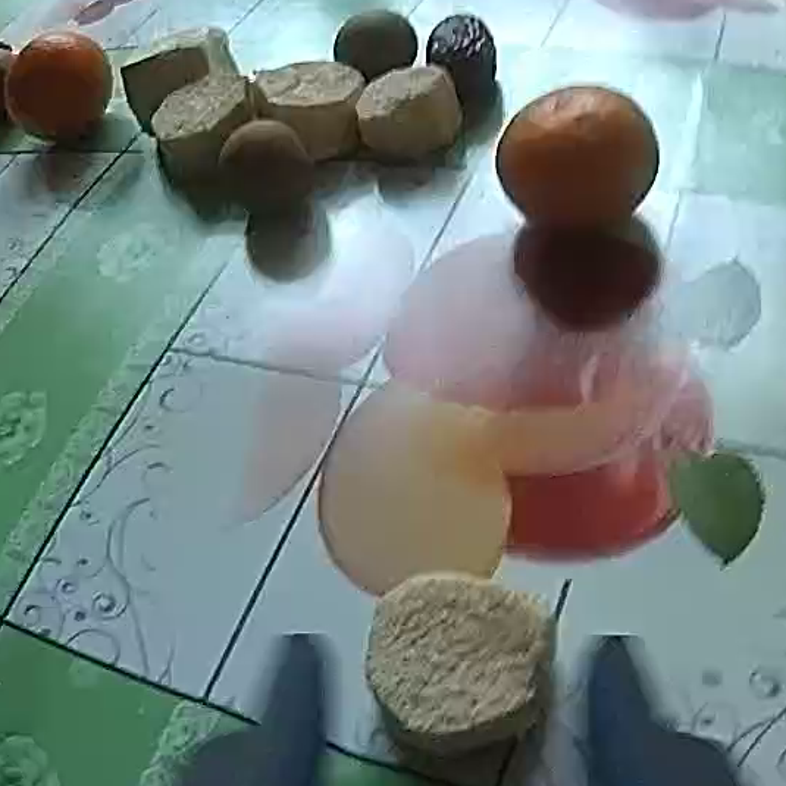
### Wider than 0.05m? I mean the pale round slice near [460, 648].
no

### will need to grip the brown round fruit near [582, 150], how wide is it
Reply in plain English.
To fit around the brown round fruit near [582, 150], the fingers should spread 0.033m.

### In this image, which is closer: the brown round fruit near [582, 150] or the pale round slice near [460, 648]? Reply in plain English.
Comparing the brown round fruit near [582, 150] and the pale round slice near [460, 648], the smaller distance from the camera belongs to the pale round slice.

